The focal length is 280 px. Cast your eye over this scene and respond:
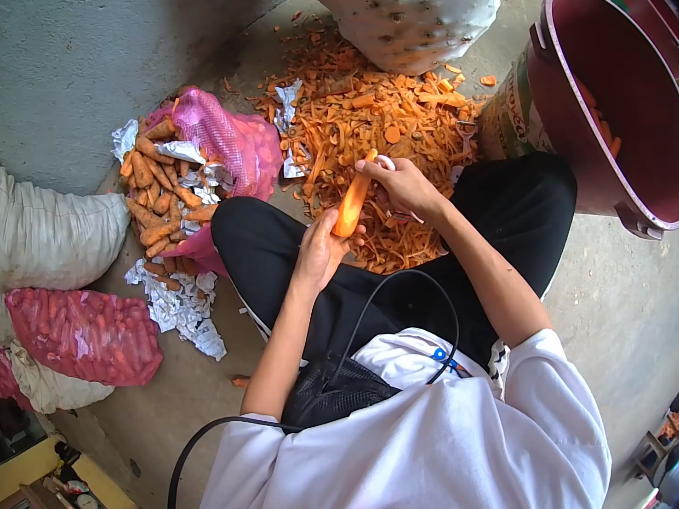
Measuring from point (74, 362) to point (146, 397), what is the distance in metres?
0.57

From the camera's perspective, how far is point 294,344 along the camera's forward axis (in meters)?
0.38

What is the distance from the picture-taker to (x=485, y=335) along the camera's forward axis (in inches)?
13.98

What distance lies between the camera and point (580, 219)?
66.3cm

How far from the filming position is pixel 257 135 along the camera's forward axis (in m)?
0.63

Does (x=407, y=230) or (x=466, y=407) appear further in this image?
(x=407, y=230)

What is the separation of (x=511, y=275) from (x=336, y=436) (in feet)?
0.92

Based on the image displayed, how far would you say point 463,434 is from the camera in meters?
0.20

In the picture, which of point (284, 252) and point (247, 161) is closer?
point (284, 252)

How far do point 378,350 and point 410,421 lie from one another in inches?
5.52

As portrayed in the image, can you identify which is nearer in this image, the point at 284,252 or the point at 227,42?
the point at 284,252

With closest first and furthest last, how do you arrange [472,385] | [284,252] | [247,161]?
[472,385]
[284,252]
[247,161]

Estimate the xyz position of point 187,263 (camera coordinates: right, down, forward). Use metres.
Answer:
(-0.519, 0.031, 0.869)

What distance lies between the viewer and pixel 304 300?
0.39m

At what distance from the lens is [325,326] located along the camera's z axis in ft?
1.37

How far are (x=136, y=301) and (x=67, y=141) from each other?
2.295 feet

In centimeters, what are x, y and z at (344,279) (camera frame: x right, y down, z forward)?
(0.9, 3.9, 44.2)

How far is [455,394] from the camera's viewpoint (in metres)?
0.25

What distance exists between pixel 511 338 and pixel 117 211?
121.4 centimetres

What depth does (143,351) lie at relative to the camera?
2.670 ft

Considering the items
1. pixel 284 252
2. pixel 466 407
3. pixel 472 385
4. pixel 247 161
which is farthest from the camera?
pixel 247 161

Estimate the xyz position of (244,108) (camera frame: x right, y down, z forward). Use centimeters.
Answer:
(-30.5, -48.7, 80.9)

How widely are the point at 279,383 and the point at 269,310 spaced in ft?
0.38
